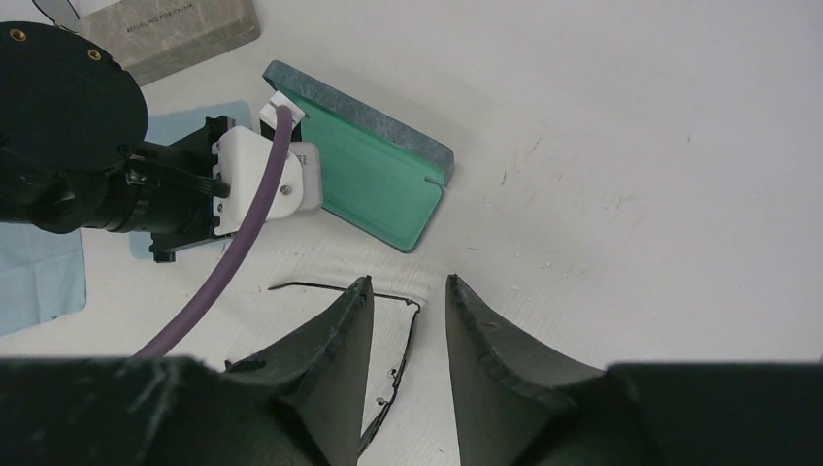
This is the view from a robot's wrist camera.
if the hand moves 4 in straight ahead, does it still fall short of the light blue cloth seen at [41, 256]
Yes.
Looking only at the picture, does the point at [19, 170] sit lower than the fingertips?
No.
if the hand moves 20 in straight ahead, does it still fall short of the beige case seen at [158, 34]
No.
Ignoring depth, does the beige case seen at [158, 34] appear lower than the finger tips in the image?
No.
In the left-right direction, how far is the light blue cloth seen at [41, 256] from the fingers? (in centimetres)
Left: 36.6 cm.
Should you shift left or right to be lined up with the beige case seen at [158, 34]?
Left.
